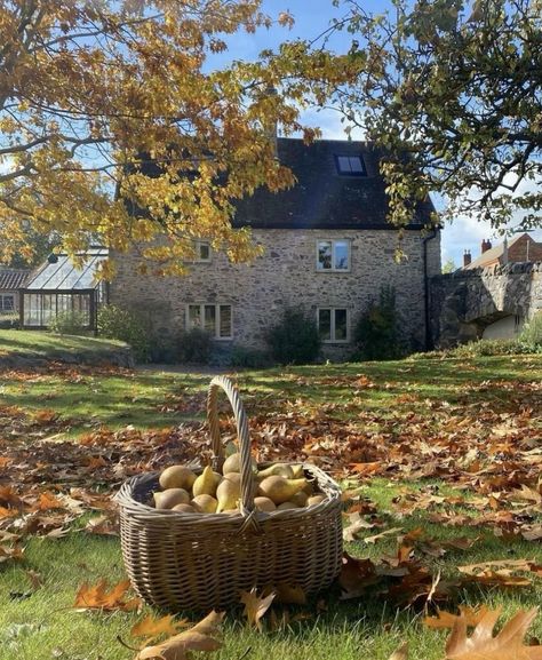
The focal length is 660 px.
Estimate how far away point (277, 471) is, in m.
2.848
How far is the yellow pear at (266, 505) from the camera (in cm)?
248.0
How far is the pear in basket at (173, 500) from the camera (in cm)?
255.9
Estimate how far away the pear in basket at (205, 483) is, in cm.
268.0
